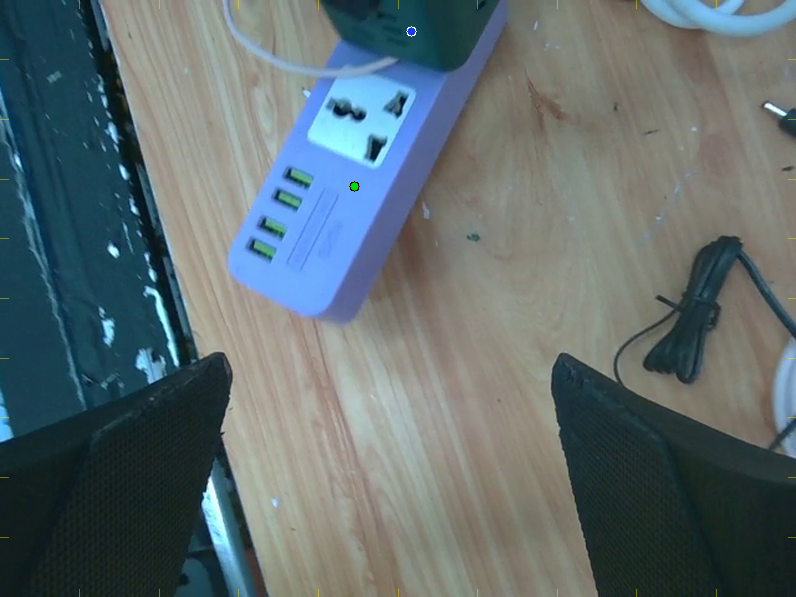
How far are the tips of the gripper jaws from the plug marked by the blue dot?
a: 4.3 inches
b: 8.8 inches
a
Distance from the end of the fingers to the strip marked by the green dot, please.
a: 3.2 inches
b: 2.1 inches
a
